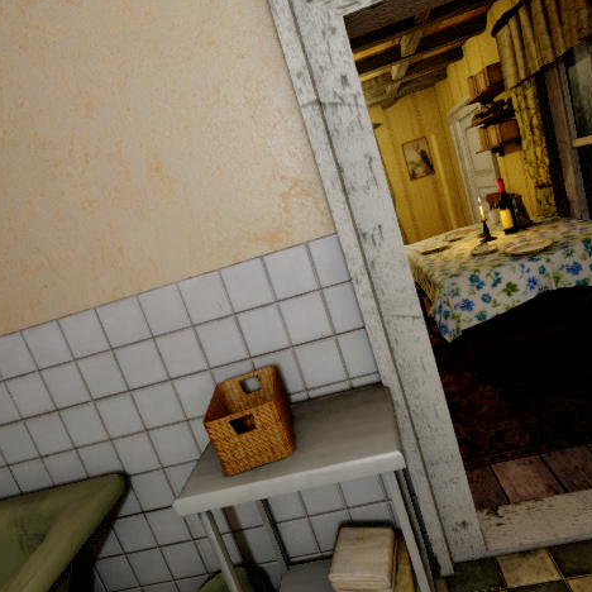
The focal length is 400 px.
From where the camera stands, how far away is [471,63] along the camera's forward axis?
472 cm

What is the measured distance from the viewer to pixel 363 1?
1258 mm

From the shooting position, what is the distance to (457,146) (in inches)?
241

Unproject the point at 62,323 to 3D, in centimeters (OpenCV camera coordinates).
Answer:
(-93, 11, 166)

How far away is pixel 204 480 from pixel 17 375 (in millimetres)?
1022

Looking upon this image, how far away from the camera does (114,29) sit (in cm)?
138

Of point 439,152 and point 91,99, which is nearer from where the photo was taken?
point 91,99

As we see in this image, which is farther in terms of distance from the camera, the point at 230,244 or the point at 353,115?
the point at 230,244

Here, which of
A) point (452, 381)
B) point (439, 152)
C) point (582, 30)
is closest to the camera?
point (582, 30)

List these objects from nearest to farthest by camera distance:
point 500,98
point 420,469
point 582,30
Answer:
point 420,469, point 582,30, point 500,98

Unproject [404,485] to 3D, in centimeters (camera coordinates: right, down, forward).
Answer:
(43, 74, 158)

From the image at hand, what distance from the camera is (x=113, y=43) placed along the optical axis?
1392 mm

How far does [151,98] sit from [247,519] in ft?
5.63

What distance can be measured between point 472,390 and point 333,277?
1950 millimetres

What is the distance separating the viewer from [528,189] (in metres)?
4.18

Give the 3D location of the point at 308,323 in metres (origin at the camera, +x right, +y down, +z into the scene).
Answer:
(0.05, 0.10, 1.53)

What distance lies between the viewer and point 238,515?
1.77 meters

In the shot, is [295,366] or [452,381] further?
[452,381]

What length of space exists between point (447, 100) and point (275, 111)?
5.74 meters

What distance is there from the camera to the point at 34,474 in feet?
6.10

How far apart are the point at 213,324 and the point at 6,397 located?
98cm

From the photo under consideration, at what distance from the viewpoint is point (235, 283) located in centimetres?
153

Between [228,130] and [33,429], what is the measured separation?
1.51 metres
